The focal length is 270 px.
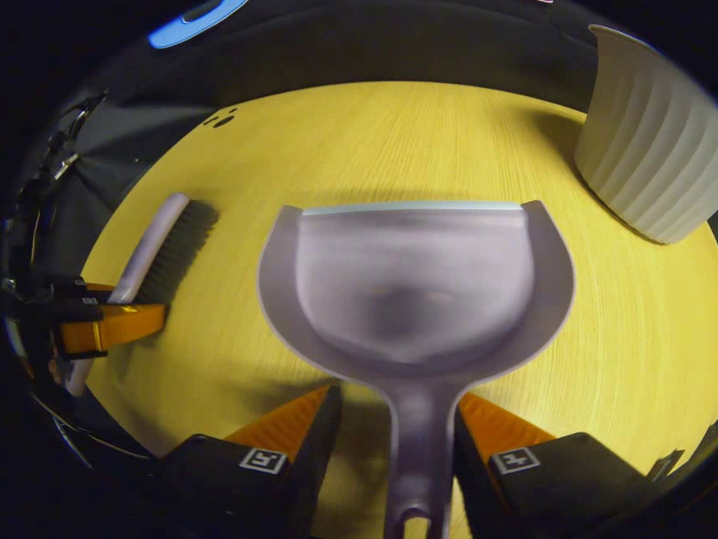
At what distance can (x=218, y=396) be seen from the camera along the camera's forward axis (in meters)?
0.160

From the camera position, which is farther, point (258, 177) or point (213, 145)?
point (213, 145)

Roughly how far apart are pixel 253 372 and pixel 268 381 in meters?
0.015

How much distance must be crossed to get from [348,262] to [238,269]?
0.106m

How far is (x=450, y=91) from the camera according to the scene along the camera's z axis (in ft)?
1.126

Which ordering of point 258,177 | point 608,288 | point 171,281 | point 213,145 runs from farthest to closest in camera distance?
1. point 213,145
2. point 258,177
3. point 171,281
4. point 608,288

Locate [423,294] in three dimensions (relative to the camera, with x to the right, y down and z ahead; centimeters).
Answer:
(4.1, 1.8, 16.3)

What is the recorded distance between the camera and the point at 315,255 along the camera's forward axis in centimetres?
18.6

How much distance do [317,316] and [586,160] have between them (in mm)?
309

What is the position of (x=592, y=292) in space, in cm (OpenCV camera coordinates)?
(18.0, 1.8, 14.4)

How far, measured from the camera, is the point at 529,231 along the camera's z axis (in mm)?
159

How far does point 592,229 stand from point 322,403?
0.271 m

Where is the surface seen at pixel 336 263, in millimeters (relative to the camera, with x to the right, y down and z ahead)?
(-15, -5, 182)

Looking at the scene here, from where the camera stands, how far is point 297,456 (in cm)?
7.3

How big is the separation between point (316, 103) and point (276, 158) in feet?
0.653

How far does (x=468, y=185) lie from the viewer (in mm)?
220

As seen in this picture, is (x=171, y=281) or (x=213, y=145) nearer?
(x=171, y=281)

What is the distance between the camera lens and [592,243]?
0.163 meters

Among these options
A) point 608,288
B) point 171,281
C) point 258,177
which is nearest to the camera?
point 608,288

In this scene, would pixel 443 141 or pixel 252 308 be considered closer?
pixel 252 308

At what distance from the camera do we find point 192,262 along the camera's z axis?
0.233 meters

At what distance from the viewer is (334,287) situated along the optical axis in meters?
0.175

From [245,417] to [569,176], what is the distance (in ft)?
1.316
